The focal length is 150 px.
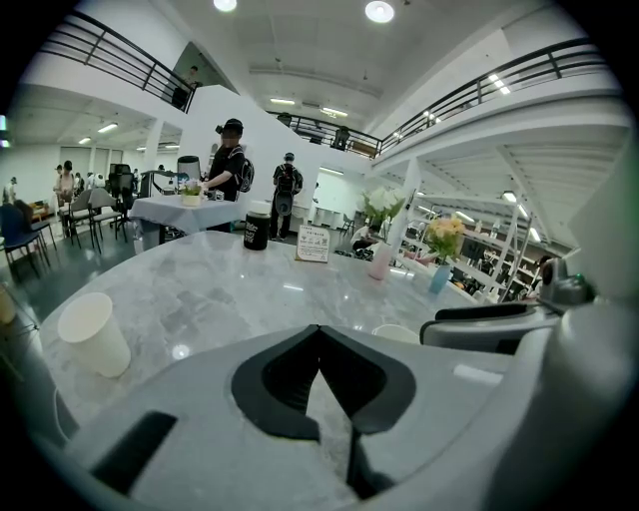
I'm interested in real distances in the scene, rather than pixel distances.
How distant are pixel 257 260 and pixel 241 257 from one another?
4.9 cm

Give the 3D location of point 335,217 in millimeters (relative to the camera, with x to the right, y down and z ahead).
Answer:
(634, -1317, 5638)

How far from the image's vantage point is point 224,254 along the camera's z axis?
406 millimetres

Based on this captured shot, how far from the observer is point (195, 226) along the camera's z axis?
837mm

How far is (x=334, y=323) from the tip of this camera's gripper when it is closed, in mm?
176

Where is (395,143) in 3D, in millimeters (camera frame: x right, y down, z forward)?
(2346, -3330, 3756)

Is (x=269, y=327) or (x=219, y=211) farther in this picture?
(x=219, y=211)

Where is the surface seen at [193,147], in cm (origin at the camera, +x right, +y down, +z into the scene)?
(-304.0, -252.6, 256.4)

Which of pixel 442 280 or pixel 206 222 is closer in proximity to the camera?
pixel 442 280

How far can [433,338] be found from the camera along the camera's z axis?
8.2 centimetres

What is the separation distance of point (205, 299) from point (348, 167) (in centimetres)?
551.0

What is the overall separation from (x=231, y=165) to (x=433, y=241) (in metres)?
1.786

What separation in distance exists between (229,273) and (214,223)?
1004 millimetres

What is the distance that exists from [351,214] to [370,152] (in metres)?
2.392

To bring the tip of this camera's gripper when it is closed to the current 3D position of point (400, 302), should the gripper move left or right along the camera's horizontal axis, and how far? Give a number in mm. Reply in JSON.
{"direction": "right", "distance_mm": 224}

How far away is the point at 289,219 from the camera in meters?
3.092

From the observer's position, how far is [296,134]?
9.909 ft

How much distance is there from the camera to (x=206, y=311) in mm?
206

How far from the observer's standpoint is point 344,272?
0.496m

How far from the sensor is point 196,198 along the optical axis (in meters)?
0.871

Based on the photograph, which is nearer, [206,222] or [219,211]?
[206,222]

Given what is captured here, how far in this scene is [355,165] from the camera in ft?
15.430

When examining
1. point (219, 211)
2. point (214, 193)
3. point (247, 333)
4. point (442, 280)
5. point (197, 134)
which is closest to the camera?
point (247, 333)

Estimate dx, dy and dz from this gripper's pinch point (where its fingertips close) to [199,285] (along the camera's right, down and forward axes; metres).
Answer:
(-0.249, 0.016, 0.144)

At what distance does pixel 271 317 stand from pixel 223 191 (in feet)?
5.584

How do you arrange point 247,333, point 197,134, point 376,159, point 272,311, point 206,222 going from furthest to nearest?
point 376,159, point 197,134, point 206,222, point 272,311, point 247,333

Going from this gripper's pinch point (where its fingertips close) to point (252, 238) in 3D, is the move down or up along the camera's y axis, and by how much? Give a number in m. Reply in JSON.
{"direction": "up", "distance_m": 0.098}
